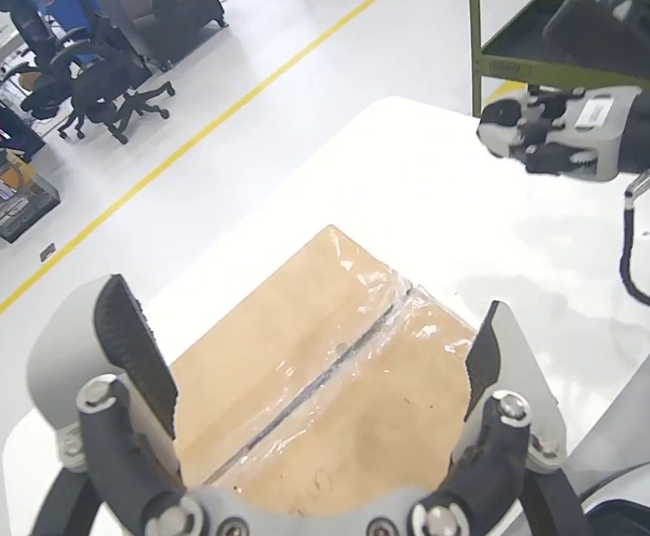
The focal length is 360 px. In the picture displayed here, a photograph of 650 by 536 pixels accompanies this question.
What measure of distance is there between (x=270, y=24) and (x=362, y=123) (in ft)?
9.65

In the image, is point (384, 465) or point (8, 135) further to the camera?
point (8, 135)

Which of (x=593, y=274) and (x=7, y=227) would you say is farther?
(x=7, y=227)

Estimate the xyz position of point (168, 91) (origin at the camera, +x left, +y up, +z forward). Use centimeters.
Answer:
(123.9, 139.9, 277.4)

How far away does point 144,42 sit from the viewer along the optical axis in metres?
3.01

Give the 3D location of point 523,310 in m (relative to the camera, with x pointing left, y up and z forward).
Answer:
(-0.232, -0.049, 0.413)

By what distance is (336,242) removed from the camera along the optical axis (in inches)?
13.74

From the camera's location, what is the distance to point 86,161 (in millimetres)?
2657

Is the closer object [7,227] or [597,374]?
[597,374]

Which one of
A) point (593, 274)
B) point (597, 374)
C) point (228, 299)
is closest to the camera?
point (597, 374)

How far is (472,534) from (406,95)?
2032mm

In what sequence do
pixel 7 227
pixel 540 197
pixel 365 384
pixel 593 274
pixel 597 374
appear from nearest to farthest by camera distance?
pixel 365 384
pixel 597 374
pixel 593 274
pixel 540 197
pixel 7 227

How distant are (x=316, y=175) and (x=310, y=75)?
6.223 feet

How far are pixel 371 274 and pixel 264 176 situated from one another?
1.61 metres

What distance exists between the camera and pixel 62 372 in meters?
0.08

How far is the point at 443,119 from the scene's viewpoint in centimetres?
64.5

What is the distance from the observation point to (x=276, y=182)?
69.16 inches

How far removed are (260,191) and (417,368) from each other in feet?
5.28

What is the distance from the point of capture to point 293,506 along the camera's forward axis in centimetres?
22.8

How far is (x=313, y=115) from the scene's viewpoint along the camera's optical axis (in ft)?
6.53

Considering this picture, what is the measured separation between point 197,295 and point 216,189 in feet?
4.64

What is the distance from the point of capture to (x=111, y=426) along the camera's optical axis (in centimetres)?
7.1

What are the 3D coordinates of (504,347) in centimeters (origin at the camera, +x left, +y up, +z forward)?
(-5.2, -2.3, 10.2)
